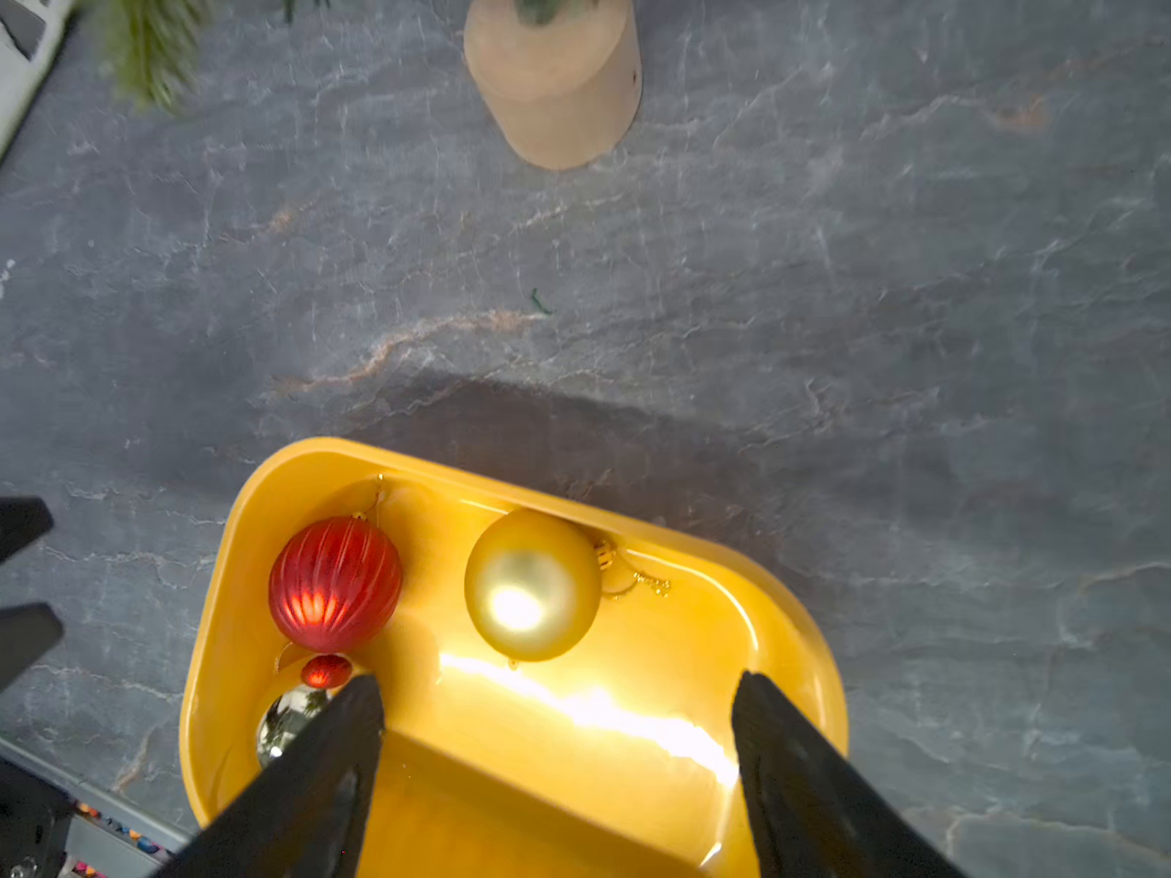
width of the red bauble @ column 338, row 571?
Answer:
54 mm
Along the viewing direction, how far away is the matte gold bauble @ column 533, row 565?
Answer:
191 mm
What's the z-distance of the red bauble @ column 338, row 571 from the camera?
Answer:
215 mm
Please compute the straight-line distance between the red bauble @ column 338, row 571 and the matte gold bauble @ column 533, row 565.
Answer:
90 mm
